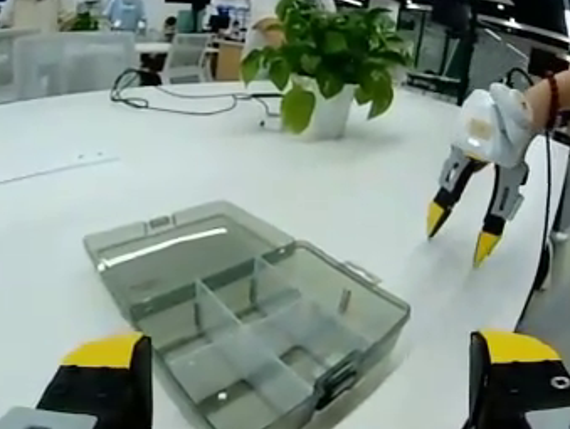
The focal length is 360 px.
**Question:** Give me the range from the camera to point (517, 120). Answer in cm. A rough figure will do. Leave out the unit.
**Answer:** 26

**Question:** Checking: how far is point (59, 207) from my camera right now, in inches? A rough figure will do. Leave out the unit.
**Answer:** 15

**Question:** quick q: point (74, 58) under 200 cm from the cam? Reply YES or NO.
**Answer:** YES.

